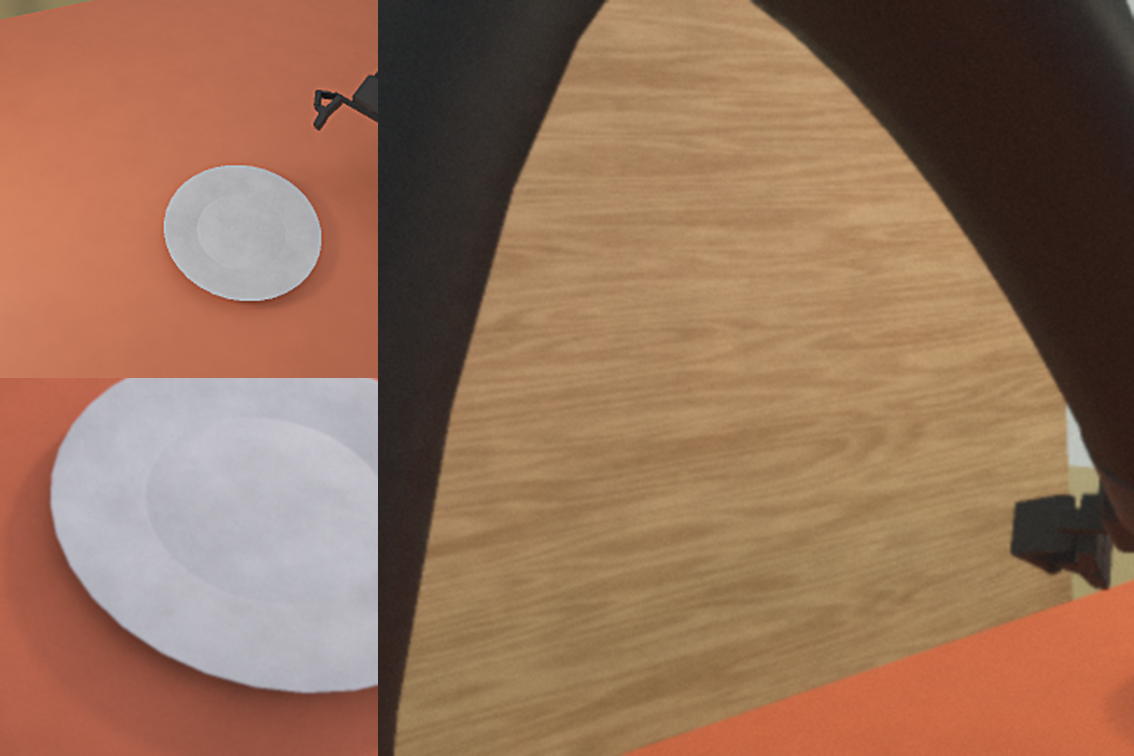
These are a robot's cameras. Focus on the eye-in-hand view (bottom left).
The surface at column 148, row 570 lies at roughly 28.4 centimeters from the camera.
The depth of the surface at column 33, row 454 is 33.5 centimeters.
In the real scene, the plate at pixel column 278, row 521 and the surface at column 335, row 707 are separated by 9.7 centimeters, point to point.
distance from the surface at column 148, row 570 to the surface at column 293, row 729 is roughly 9.2 centimeters
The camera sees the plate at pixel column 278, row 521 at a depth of 31.6 centimeters.
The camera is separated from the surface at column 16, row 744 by 24.4 centimeters.
